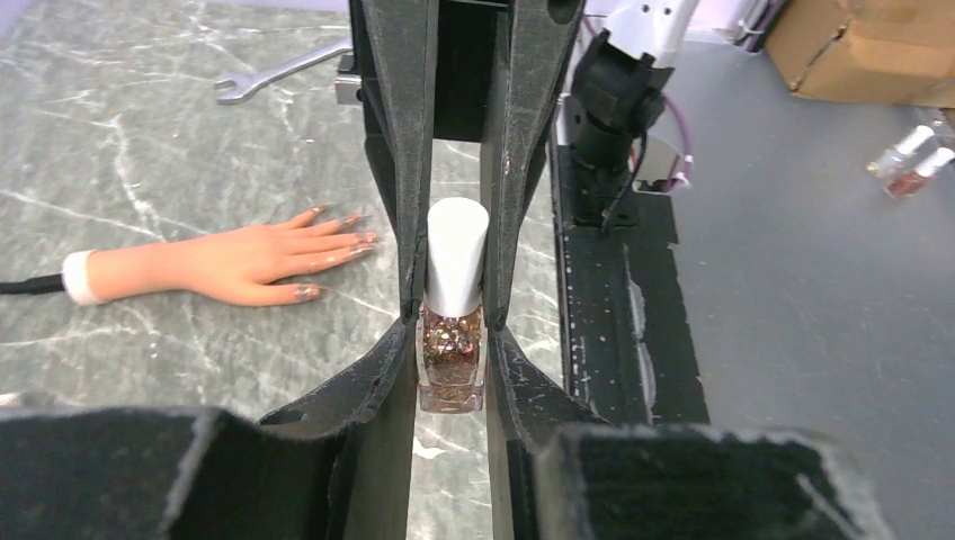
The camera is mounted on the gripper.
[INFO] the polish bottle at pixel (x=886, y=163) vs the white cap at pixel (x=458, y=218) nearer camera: white cap
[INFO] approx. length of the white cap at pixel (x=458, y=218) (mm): 31
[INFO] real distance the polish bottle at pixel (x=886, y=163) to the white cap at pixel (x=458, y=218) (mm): 681
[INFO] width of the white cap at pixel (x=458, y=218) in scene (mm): 13
